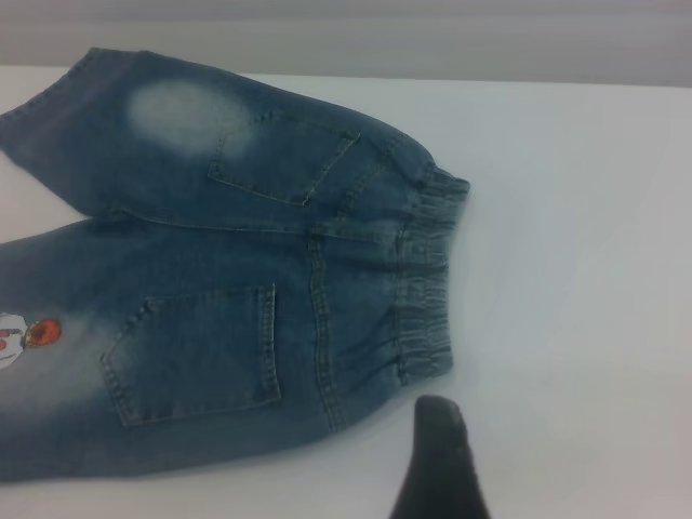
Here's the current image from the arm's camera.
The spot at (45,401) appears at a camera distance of 0.491 m.
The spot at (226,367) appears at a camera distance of 0.497 m.
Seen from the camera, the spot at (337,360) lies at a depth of 0.492 m.
